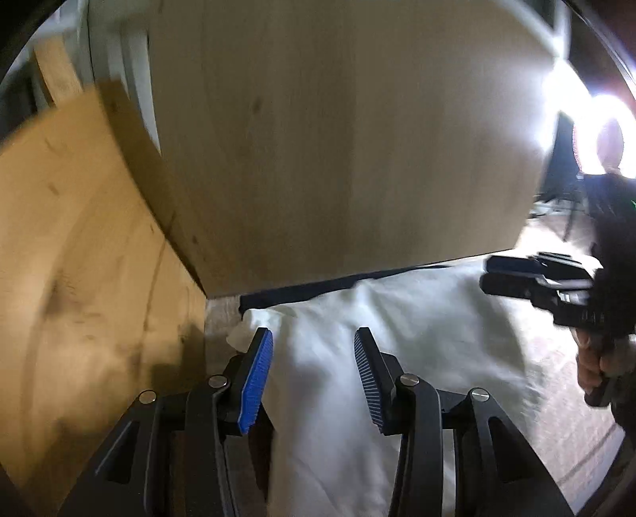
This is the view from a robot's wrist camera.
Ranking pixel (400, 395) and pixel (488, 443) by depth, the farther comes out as pixel (400, 395).
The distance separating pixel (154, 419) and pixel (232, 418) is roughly 3 centimetres.
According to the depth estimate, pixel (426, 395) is 7 centimetres from the camera.
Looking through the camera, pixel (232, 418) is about 7 centimetres away.
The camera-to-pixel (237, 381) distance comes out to 8 centimetres.
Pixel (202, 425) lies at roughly 6 centimetres from the camera.
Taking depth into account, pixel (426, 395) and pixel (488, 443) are 3 centimetres apart.
